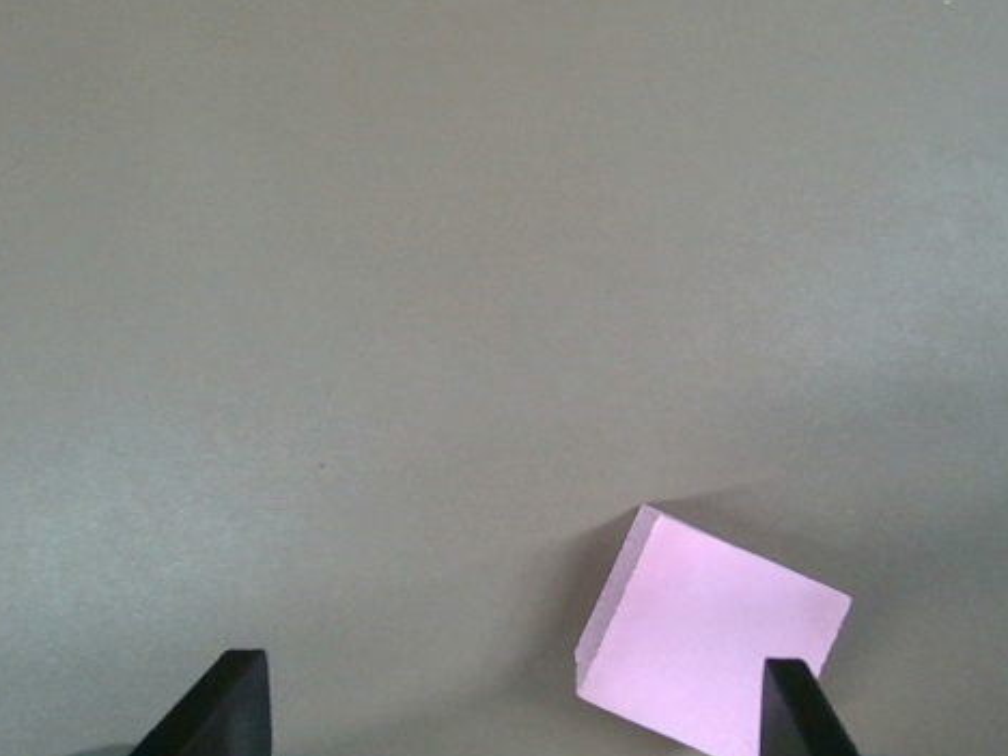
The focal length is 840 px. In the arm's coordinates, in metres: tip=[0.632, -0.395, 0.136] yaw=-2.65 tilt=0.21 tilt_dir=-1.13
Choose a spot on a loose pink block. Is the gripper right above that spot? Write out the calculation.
Loose pink block: pixel (703, 640)
Spot straight below the gripper: (538, 602)
Error right in the picture ≈ 0.051 m
Error up in the picture ≈ -0.005 m
Picture right, in the arm's axes = (cos(yaw), sin(yaw)) = (cos(-2.65), sin(-2.65)) = (-0.882, -0.472)
Picture up, in the arm's axes = (-sin(yaw), cos(yaw)) = (0.472, -0.882)
Move = error right × picture right + error up × picture up = 0.051 × (-0.882, -0.472) + (-0.005) × (0.472, -0.882) = (-0.047, -0.020) m
New position = tip + move = (0.632, -0.395) + (-0.047, -0.020) = (0.585, -0.415) m
Distance to move = √((-0.047)² + (-0.020)²) = 0.051 m
Lined up (within 0.02 m)? 0.051 ≥ 0.02, so no
